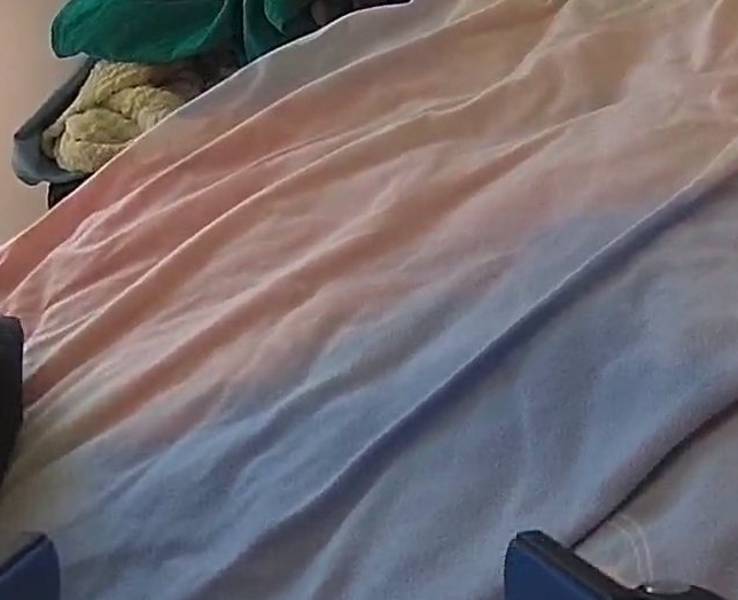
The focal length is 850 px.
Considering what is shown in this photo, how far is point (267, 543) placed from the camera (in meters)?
0.289

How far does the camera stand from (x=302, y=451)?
331mm

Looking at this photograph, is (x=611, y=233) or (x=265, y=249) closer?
(x=611, y=233)

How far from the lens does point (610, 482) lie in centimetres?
24.4

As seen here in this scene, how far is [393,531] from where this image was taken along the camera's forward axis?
0.269 meters

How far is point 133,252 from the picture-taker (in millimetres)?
545

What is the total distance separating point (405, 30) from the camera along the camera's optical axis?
63.8 cm

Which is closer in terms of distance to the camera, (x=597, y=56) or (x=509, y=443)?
(x=509, y=443)

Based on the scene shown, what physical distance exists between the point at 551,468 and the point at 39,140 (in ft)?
4.744

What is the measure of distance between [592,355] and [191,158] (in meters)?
0.385

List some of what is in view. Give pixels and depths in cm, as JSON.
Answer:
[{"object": "pastel bedsheet", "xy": [498, 319], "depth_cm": 34.8}]

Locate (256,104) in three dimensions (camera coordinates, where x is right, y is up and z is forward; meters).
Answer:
(-0.083, 0.148, 0.631)

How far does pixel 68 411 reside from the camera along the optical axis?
0.432m

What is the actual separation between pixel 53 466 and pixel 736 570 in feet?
1.040

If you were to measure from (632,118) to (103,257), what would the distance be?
344mm

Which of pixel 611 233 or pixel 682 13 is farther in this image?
pixel 682 13

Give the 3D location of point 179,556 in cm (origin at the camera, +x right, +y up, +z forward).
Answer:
(-7.0, -9.6, 30.5)

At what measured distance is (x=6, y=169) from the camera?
1726mm
